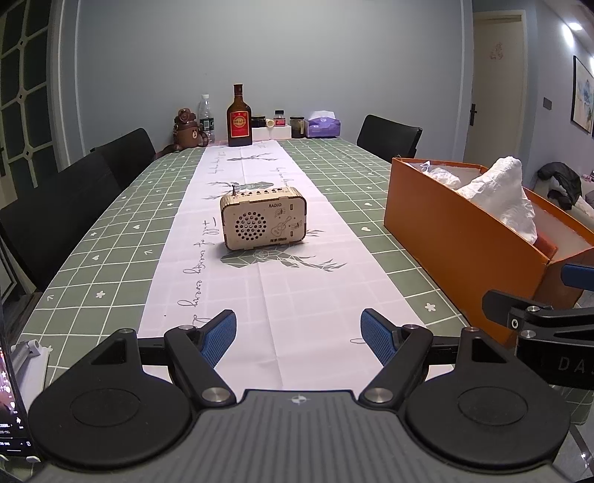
Question: Distance from the white runner at pixel (267,282) to the surface at (289,253)? I need it in inches.
Answer: 2.7 inches

Question: Estimate how far from the lens the white runner at pixel (267,282) is. I need it in inches.
Answer: 12.8 inches

Question: Which is farther away in this picture, the surface at (510,85) or the surface at (322,87)?
Answer: the surface at (510,85)

Question: Say which is nearer to the lens: the surface at (307,473) or the surface at (412,250).
Answer: the surface at (307,473)

